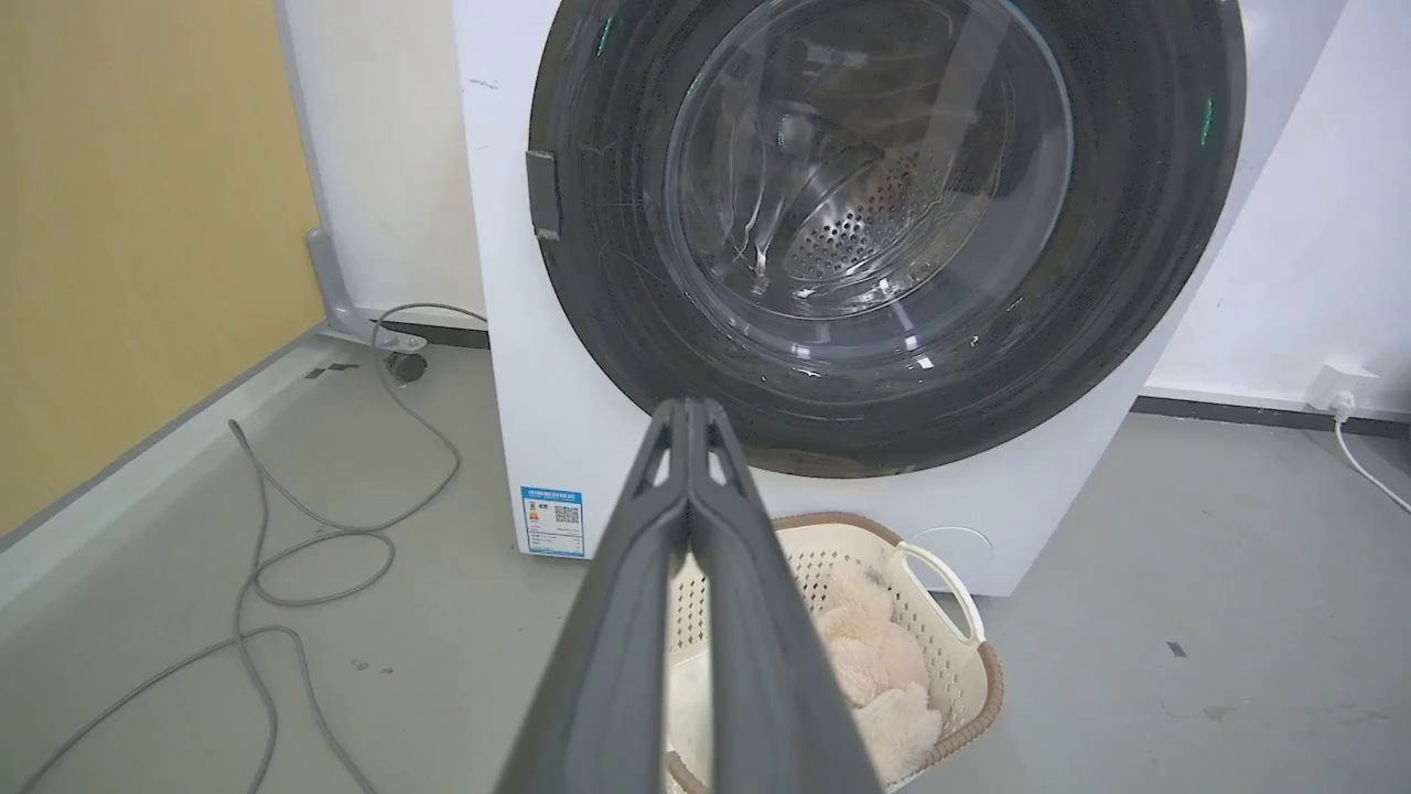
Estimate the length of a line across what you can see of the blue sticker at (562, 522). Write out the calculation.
True span: about 6.7 cm
Endpoints: (526, 522), (582, 522)
Apparent span = 582 - 526 = 56 px
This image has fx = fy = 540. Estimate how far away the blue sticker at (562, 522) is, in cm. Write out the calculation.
Depth = focal length * true span / apparent span = 540 * 6.7 / 56 = 64.6 cm
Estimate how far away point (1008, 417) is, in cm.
46.0
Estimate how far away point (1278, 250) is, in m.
0.915
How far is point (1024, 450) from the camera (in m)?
0.540
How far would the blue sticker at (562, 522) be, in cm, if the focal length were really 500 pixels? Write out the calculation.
Depth = focal length * true span / apparent span = 500 * 6.7 / 56 = 59.8 cm
